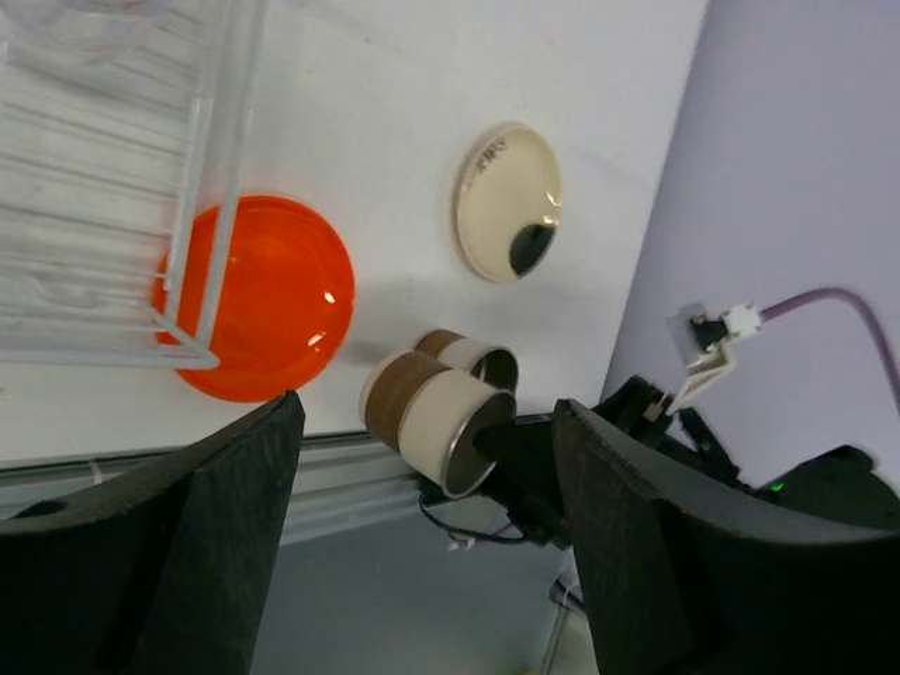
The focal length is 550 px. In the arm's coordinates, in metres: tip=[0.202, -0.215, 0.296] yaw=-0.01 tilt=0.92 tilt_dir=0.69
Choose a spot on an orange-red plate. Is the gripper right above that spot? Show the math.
Orange-red plate: at (288, 294)
Spot straight below the gripper: (115, 257)
Gap right in the image ≈ 0.110 m
Gap up in the image ≈ -0.042 m
Image right, in the arm's axes = (cos(yaw), sin(yaw)) = (cos(-0.01), sin(-0.01)) = (1.000, -0.010)
Image up, in the arm's axes = (-sin(yaw), cos(yaw)) = (0.010, 1.000)
Move = gap right * image right + gap up * image up = 0.110 * (1.000, -0.010) + (-0.042) * (0.010, 1.000) = (0.110, -0.043) m
New position = tip + move = (0.202, -0.215) + (0.110, -0.043) = (0.312, -0.258) m
Length of the move = sqrt(0.110^2 + (-0.043)^2) = 0.118 m
Lined up (within 0.02 m)? 0.118 >= 0.02, so no
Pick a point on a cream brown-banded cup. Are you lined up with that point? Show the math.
Cream brown-banded cup: at (426, 408)
Spot straight below the gripper: (115, 257)
Gap right in the image ≈ 0.146 m
Gap up in the image ≈ -0.109 m
Image right, in the arm's axes = (cos(yaw), sin(yaw)) = (cos(-0.01), sin(-0.01)) = (1.000, -0.010)
Image up, in the arm's axes = (-sin(yaw), cos(yaw)) = (0.010, 1.000)
Move = gap right * image right + gap up * image up = 0.146 * (1.000, -0.010) + (-0.109) * (0.010, 1.000) = (0.145, -0.110) m
New position = tip + move = (0.202, -0.215) + (0.145, -0.110) = (0.347, -0.325) m
Length of the move = sqrt(0.145^2 + (-0.110)^2) = 0.182 m
Lined up (within 0.02 m)? 0.182 >= 0.02, so no
